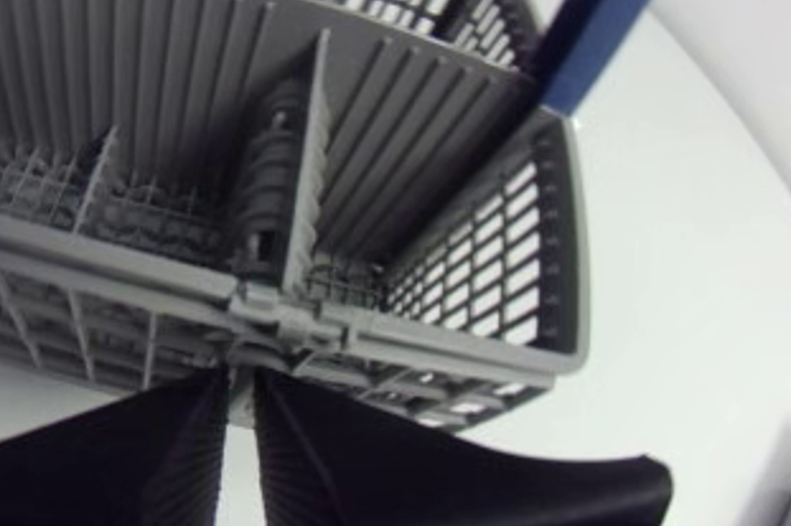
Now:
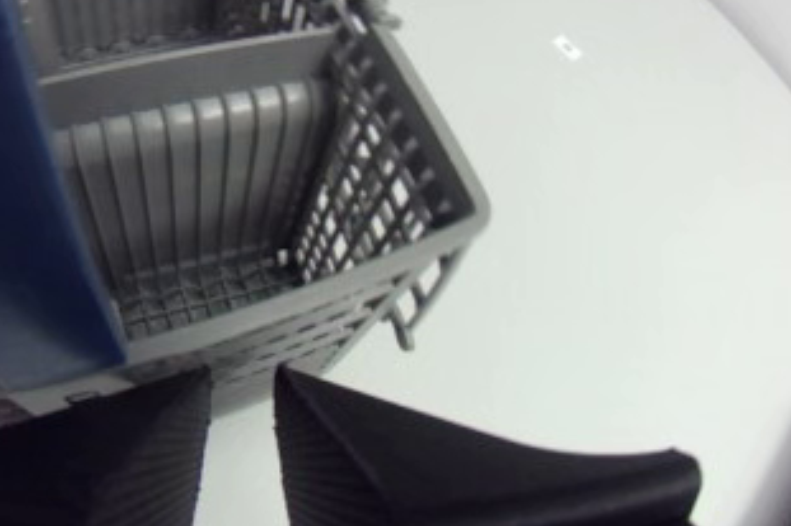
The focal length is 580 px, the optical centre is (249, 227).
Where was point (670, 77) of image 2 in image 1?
[660, 150]
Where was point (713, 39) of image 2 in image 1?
[702, 110]
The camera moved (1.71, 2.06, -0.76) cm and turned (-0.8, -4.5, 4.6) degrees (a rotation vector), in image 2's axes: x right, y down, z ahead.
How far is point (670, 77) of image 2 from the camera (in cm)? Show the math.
Match in image 1: (660, 150)
Lens distortion: too large to triangulate
Estimated depth ≈ 30.8 cm
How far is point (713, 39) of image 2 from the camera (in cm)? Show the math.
Match in image 1: (702, 110)
Lens distortion: too large to triangulate
Estimated depth ≈ 34.7 cm
